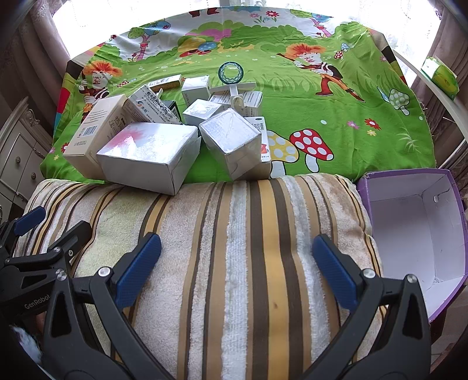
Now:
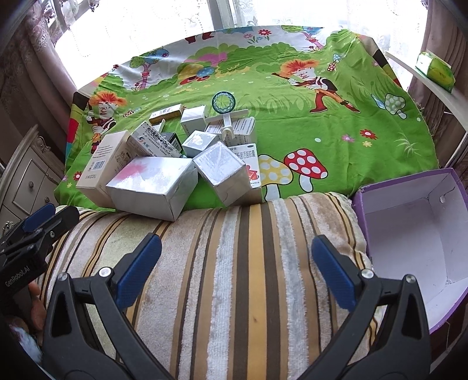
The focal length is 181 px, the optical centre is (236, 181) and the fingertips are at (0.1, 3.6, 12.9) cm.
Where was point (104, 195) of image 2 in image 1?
[94, 164]
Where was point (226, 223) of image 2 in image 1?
[235, 197]
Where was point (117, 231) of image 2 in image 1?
[109, 207]
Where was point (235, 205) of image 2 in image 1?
[241, 179]
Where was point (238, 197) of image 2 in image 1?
[247, 170]
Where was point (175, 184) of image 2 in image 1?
[178, 152]
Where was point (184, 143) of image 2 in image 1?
[186, 112]
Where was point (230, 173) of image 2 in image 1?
[244, 142]
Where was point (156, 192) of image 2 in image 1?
[156, 161]
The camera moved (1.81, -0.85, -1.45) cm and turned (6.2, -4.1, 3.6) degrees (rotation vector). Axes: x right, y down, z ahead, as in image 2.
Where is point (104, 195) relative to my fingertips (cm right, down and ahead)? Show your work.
Same point in image 1: (94, 164)
Lens distortion: too large to triangulate
Estimated depth ≈ 16.7 cm
Right of the camera ≈ -15.2 cm
Down from the camera ≈ 1.6 cm
From the fingertips = (right, down, depth) − fingertips = (-15.2, 1.6, 16.7) − (0.1, 3.6, 12.9) = (-15.3, -2.0, 3.8) cm
Would the fingertips close on that exact spot? no
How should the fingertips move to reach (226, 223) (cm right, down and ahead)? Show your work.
Same point in image 1: (235, 197)
Lens distortion: small
Corrected for the turn = (235, 197) rotated by (-6.2, 4.1, -3.6) degrees = (250, 217)
Disparity in x = 250 − 226 = 24 px
Pixels from centre = 250 − 236 = 14 px
Depth = (focal length × move right − pixels from centre × move ahead) ÷ disparity = (181 × 1.81 − 14 × (-1.45)) ÷ 24 = (327.61 − (-20.3)) ÷ 24 = 347.91 ÷ 24 = 14.5 cm
Right of the camera = (x − centre x) × depth ÷ focal length = (226 − 236) × 14.5 ÷ 181 = -0.8 cm
Down from the camera = (y − centre y) × depth ÷ focal length = (223 − 181) × 14.5 ÷ 181 = 3.4 cm
From the fingertips = (right, down, depth) − fingertips = (-0.8, 3.4, 14.5) − (0.1, 3.6, 12.9) = (-0.9, -0.2, 1.6) cm
Would the fingertips close on that exact spot? no
